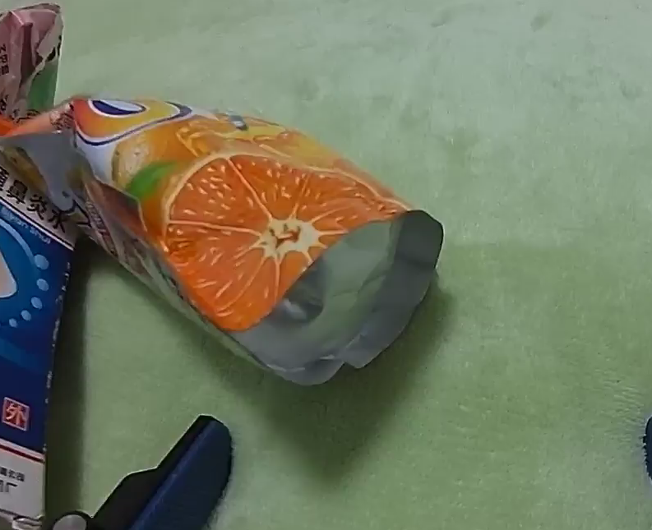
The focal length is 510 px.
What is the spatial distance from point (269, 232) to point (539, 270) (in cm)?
7.0

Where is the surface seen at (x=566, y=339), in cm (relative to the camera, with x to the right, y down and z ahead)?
(5.1, 1.6, 10.0)

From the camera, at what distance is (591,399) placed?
0.090 m

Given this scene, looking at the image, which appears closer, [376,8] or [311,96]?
[311,96]

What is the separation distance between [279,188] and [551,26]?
0.189 metres

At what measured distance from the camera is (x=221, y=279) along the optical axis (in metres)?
0.071

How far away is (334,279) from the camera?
0.076 metres

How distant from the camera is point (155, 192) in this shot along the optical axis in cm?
8.3

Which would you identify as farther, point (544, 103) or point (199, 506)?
point (544, 103)

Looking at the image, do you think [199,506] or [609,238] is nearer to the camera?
[199,506]

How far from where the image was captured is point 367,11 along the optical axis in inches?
8.78

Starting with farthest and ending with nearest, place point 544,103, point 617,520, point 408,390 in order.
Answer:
point 544,103, point 408,390, point 617,520

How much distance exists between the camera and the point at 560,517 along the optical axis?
2.99 inches

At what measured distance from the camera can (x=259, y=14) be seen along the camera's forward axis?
23.7 cm

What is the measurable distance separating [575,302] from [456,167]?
54mm

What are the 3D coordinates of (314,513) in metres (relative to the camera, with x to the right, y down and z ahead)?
(-0.004, 0.045, 0.085)

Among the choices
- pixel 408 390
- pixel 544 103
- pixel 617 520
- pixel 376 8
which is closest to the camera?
pixel 617 520

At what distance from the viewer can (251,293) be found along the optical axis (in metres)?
0.069

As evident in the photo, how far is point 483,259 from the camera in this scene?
0.381ft

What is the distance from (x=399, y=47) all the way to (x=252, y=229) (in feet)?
0.490

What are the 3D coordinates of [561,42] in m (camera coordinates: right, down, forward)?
(0.098, -0.100, 0.189)

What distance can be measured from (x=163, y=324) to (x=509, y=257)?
0.085 metres

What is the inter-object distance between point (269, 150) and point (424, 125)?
8.0 centimetres
